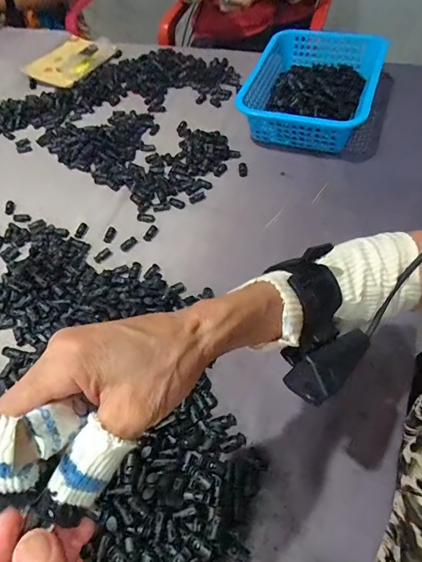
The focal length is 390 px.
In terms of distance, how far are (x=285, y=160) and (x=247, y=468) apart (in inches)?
19.82

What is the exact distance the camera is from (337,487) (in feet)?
1.32

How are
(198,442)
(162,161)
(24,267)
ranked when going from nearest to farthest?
(198,442) → (24,267) → (162,161)

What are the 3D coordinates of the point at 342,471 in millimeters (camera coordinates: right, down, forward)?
(138, 199, 408)

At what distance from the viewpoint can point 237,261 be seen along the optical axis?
64.2cm

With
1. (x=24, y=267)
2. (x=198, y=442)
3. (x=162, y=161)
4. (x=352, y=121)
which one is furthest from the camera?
(x=162, y=161)

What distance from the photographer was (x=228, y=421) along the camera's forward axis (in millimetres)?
437

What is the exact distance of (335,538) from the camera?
0.38 meters

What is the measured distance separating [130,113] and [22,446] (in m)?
0.77

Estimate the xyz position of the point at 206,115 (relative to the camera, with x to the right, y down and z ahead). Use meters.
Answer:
(-0.009, -0.329, 0.775)

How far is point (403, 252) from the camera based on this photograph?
0.31 metres

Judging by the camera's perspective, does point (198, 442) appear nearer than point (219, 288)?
Yes

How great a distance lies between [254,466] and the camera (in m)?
0.41

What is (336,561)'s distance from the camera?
1.200 ft

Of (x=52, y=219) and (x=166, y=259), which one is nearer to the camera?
(x=166, y=259)

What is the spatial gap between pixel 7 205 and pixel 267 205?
1.491 feet

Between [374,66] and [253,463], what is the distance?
0.83 meters

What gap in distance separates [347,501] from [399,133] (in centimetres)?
91.4

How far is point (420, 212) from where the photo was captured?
4.110 feet

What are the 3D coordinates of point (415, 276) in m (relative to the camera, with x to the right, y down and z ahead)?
(0.157, -0.003, 0.300)

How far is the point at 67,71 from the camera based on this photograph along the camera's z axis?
90.8 cm

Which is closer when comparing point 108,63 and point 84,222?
point 84,222

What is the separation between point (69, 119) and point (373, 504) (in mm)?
855
